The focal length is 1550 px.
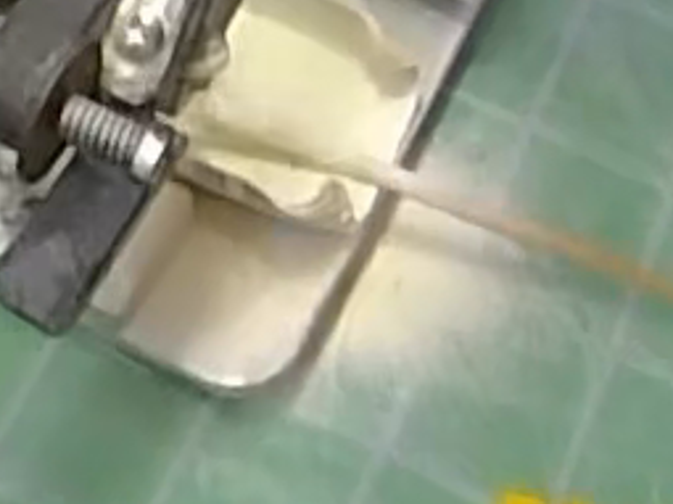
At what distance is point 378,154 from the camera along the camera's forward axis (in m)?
0.36

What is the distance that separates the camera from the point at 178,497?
0.34 m

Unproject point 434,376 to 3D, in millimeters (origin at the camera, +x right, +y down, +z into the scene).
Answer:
(22, 28, 363)

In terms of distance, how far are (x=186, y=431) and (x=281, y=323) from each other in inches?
1.26

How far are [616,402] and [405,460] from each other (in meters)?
0.05

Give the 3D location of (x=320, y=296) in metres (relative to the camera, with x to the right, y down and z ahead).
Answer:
(-0.004, 0.010, 0.344)

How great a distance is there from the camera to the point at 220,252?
1.125 feet

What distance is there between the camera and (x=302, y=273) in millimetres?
345

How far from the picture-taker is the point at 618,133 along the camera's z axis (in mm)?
399

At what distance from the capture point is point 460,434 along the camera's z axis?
0.36 metres

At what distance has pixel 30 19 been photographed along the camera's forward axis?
231 millimetres

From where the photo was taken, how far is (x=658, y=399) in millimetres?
368

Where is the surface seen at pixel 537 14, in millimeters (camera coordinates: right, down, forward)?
(53, -63, 413)

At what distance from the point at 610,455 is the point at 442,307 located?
0.05 metres

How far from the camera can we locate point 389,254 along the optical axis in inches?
14.76

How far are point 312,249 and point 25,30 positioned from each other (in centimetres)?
12.8

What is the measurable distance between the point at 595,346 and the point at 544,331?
1.2 centimetres

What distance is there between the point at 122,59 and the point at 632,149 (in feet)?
0.61
